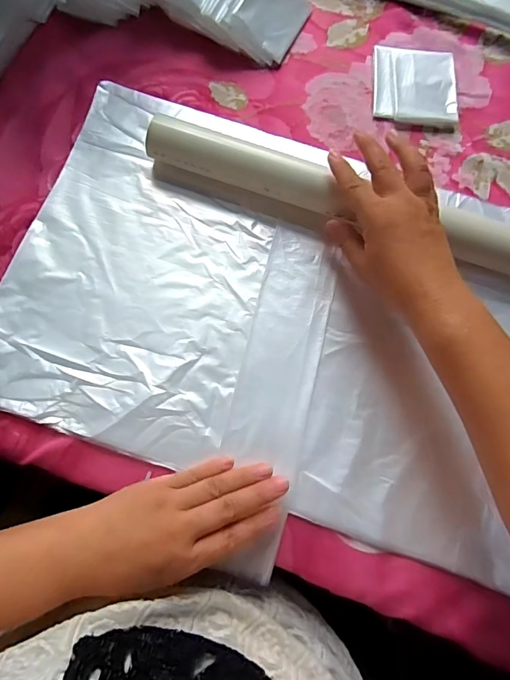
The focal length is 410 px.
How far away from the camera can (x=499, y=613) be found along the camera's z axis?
314 mm

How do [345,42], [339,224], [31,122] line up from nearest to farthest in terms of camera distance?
[339,224] < [31,122] < [345,42]

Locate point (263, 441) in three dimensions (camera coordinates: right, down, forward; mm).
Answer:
(7, 78, 334)

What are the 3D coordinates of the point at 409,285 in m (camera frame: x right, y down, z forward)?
(0.107, -0.039, 0.286)

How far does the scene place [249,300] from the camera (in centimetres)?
35.3

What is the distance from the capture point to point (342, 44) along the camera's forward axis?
1.328ft

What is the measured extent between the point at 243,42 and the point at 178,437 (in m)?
0.38

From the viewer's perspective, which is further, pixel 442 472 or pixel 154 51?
pixel 154 51

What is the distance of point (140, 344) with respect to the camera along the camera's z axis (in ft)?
1.14

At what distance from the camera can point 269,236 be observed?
14.27 inches

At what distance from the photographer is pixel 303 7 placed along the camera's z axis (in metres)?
0.40

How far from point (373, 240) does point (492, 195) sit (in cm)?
17.8

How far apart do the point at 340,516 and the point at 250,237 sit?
236 mm

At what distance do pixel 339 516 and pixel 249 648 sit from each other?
0.10 meters

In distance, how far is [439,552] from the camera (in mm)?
325

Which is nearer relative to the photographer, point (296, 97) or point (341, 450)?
point (341, 450)

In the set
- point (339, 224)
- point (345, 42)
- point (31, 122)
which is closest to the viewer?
point (339, 224)

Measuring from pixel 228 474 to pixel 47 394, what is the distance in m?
0.16

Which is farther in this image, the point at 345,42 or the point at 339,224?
the point at 345,42

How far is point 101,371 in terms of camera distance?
13.34 inches

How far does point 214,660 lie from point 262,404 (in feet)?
0.52

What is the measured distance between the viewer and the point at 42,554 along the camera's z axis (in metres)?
0.28

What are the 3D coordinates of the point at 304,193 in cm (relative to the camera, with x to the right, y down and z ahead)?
(4.1, -12.4, 33.8)
